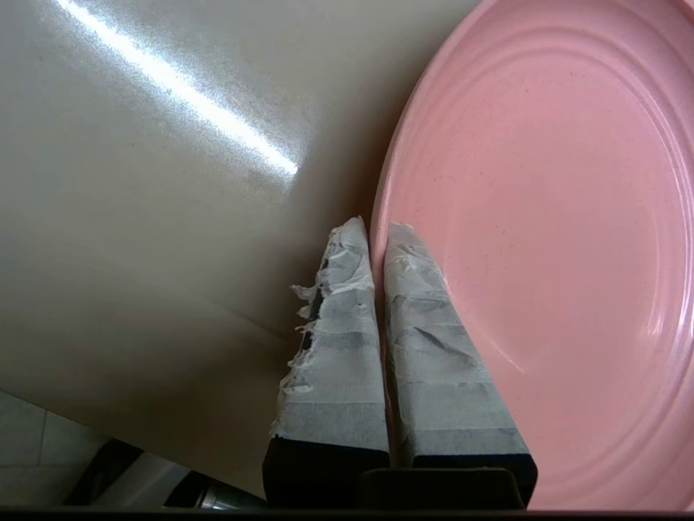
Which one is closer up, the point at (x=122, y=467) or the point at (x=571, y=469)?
the point at (x=571, y=469)
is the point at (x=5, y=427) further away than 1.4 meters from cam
no
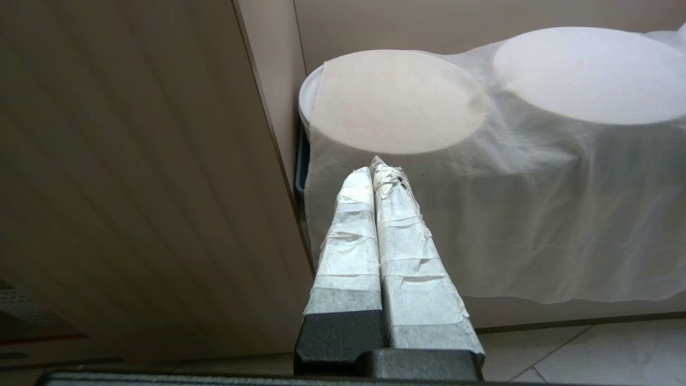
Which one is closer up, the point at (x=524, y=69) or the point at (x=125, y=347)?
the point at (x=524, y=69)
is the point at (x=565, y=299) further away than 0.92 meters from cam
no
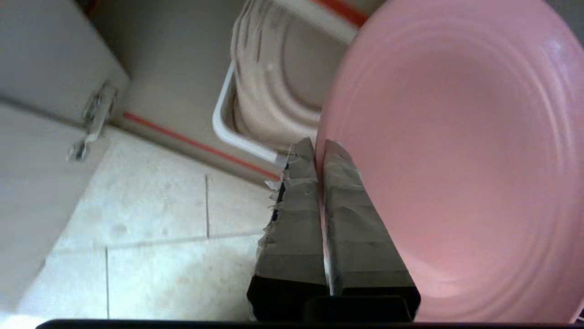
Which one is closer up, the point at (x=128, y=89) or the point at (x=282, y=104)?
the point at (x=282, y=104)
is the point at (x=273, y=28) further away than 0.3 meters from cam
no
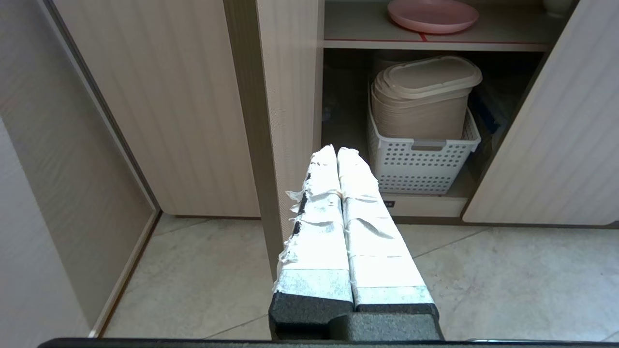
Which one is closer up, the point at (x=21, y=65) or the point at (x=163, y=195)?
the point at (x=21, y=65)
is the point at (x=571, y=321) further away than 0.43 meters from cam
yes
